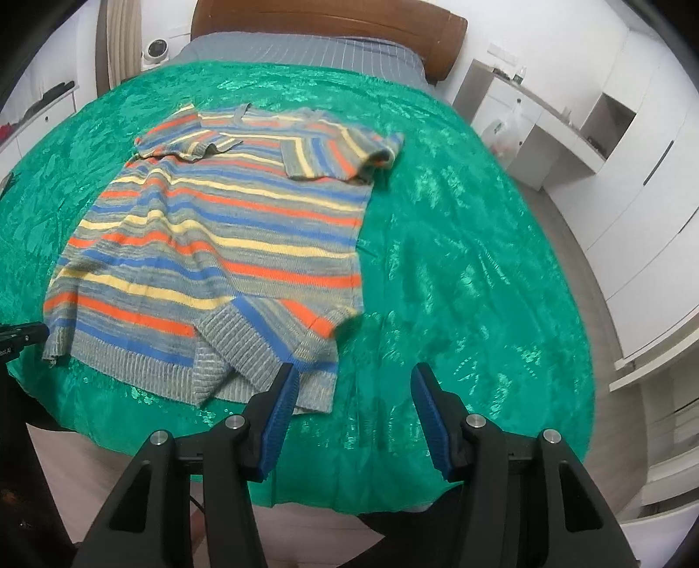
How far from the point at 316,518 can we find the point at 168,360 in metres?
0.720

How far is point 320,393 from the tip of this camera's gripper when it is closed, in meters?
0.060

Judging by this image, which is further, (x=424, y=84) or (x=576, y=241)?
(x=576, y=241)

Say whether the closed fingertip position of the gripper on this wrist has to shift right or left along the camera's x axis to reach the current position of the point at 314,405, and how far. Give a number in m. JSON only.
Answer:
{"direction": "left", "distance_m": 0.028}

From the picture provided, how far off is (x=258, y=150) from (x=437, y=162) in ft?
0.997

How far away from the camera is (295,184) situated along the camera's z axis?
293 millimetres

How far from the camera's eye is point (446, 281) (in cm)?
26.8

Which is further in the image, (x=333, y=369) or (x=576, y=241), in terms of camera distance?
(x=576, y=241)

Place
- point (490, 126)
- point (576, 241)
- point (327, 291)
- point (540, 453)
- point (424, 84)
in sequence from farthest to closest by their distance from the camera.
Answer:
point (576, 241), point (490, 126), point (424, 84), point (327, 291), point (540, 453)

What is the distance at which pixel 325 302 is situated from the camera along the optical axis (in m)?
0.213

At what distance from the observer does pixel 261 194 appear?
0.881 feet

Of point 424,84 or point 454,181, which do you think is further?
point 424,84

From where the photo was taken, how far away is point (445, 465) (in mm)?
65

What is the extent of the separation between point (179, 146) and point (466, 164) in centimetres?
50.2

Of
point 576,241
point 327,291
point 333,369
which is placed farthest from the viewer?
point 576,241

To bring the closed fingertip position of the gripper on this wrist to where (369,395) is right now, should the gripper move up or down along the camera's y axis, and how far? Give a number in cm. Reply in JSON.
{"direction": "down", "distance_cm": 3.8}

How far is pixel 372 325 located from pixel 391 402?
6.5 centimetres

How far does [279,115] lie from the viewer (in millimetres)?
405

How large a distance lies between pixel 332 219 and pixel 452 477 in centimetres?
25.1

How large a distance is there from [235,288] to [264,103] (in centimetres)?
48.7

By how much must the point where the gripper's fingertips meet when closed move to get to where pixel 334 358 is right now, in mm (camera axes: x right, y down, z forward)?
(-14, 3, 50)

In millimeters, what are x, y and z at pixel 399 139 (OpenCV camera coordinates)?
(75, -258, 372)

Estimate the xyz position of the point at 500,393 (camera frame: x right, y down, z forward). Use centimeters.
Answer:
(13.8, 8.7, 21.2)

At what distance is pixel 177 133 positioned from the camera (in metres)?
0.317

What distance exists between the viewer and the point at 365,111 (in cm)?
50.3

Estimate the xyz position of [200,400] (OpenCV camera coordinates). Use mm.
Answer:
(-109, 72, 160)

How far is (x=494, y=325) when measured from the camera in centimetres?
25.3
